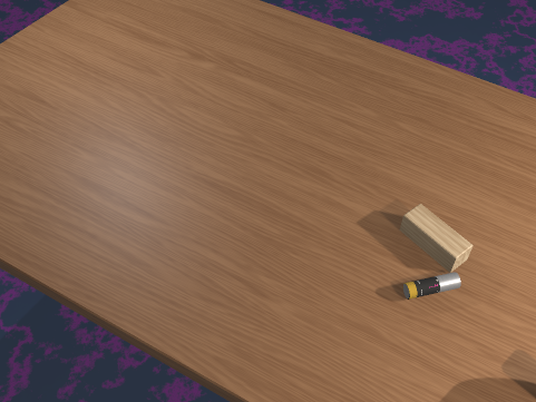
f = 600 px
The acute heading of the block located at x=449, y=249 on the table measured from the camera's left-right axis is 52°.
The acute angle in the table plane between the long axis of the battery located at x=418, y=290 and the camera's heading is 77°.
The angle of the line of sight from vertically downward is 41°.
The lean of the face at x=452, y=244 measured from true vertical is 90°.
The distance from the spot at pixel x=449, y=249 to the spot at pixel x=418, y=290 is 3 inches.
